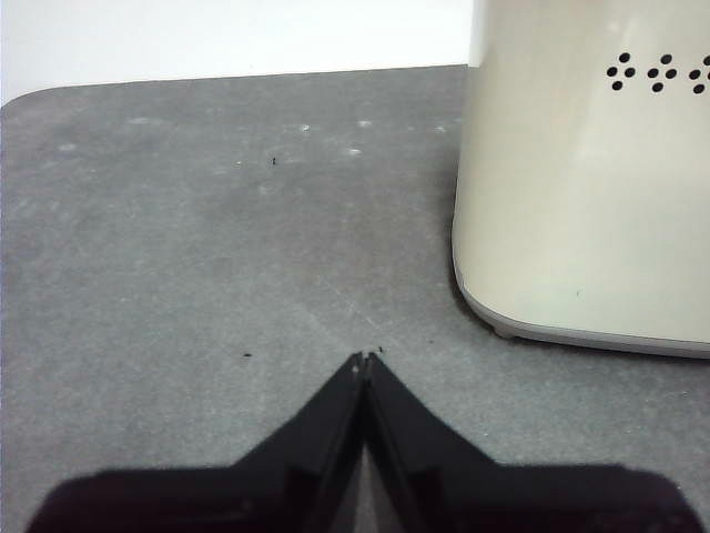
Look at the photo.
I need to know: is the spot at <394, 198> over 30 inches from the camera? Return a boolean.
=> false
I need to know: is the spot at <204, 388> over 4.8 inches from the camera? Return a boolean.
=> true
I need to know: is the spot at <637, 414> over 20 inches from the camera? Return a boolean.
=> false
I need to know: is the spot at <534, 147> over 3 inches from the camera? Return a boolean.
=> true
